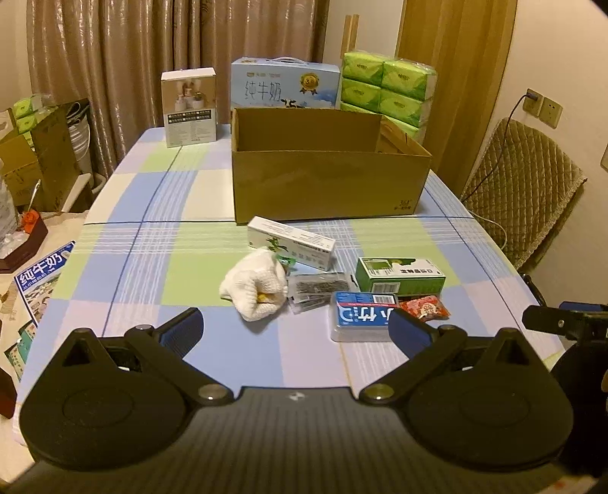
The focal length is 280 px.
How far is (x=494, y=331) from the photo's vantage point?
0.325 m

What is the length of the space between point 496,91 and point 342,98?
66.5 cm

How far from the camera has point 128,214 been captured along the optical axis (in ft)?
1.466

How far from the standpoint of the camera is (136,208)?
46.2 centimetres

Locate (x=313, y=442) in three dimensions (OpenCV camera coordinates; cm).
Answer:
(0.3, 3.9, 4.4)

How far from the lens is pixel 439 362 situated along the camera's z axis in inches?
2.74

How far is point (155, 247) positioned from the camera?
1.307 feet

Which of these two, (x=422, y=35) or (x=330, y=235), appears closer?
(x=330, y=235)

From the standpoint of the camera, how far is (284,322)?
32.7 cm

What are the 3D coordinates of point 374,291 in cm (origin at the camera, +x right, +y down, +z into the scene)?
(9.8, 6.3, 34.3)

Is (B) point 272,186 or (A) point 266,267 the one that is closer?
(A) point 266,267

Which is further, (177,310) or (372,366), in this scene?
(177,310)

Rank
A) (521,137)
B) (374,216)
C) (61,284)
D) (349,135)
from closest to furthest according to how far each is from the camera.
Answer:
(61,284) < (374,216) < (349,135) < (521,137)

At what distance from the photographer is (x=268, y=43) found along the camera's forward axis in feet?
4.099

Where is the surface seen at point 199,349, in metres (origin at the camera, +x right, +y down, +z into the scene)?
(-0.109, 0.120, 0.287)

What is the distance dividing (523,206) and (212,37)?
1.595 meters

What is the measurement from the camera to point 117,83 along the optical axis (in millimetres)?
1169

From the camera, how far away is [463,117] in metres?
0.863

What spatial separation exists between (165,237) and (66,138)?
116.1 cm

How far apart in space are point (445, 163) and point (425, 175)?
683 millimetres

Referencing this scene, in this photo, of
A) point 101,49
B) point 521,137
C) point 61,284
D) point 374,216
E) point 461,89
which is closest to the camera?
point 61,284

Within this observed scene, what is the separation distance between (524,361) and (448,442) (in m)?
0.048

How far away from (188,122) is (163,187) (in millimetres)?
213
